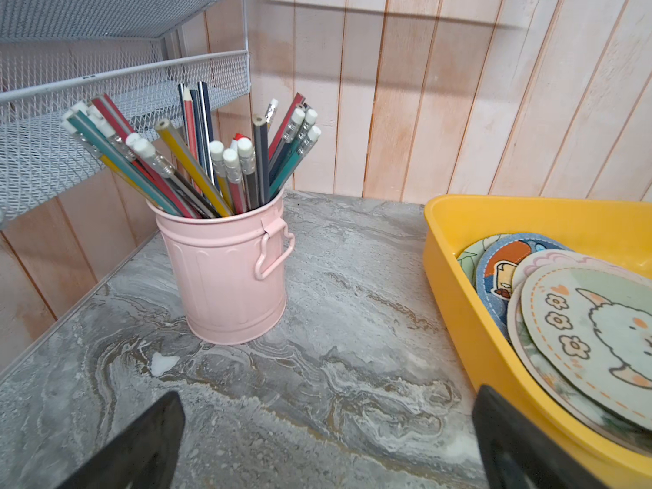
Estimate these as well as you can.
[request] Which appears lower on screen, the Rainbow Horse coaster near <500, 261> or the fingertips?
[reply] the fingertips
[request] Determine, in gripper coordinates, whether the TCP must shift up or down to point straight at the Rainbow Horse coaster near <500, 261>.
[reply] down
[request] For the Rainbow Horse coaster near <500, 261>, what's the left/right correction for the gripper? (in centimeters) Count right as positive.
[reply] 18.0
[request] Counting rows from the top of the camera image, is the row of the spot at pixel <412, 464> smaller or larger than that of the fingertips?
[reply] larger
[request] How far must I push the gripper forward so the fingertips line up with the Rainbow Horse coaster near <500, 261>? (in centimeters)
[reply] 19.9
